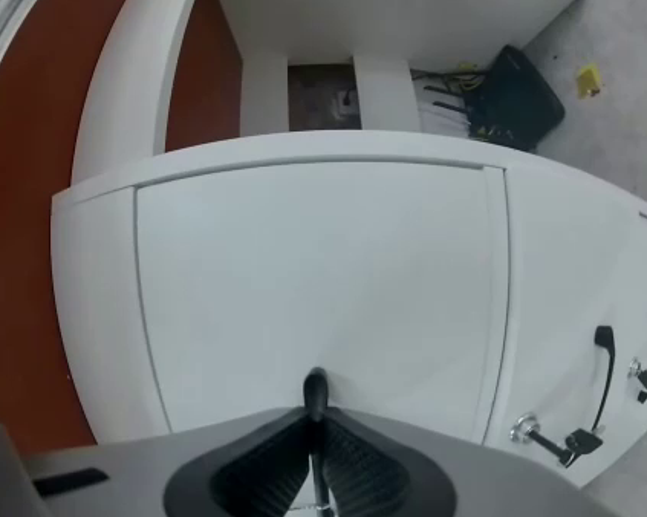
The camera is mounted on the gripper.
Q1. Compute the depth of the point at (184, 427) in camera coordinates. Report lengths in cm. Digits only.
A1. 9

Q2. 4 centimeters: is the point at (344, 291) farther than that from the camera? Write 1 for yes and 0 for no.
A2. 1

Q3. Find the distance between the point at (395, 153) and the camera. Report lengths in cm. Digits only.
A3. 10

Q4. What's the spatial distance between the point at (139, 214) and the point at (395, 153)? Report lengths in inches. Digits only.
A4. 5

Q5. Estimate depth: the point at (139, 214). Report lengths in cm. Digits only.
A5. 10

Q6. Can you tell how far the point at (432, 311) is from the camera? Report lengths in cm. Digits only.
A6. 9

